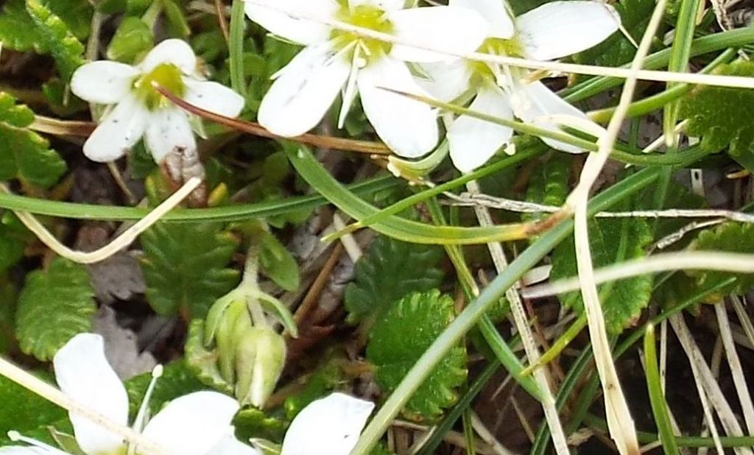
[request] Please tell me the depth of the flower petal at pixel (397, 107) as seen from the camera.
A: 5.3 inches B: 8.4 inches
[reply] A
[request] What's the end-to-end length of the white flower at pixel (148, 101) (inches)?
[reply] 0.6 inches
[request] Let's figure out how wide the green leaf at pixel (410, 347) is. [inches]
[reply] 0.3 inches
